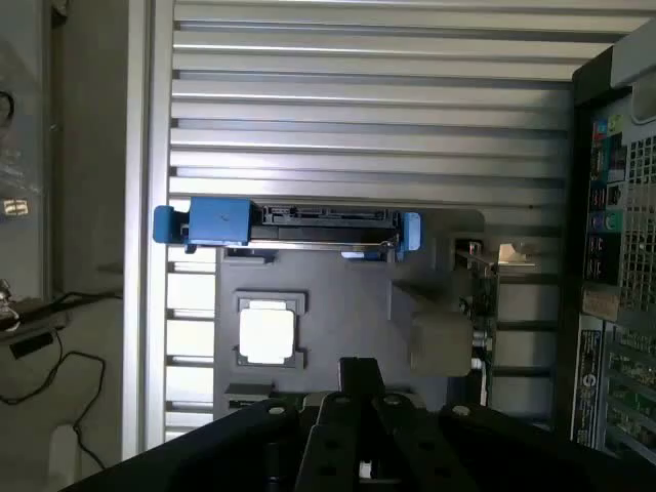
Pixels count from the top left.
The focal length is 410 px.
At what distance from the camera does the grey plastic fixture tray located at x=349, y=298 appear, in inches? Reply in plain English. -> Close to 12.9 in.
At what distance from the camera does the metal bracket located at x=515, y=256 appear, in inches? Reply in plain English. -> Close to 8.1 in.
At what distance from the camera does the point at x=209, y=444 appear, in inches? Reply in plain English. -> Close to 3.4 in.
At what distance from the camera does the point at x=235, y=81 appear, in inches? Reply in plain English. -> Close to 13.2 in.
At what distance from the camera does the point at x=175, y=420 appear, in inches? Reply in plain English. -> Close to 13.5 in.
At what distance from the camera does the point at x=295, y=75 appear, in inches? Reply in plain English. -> Close to 13.1 in.
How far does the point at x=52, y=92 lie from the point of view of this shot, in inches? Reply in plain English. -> 43.2 in or so.
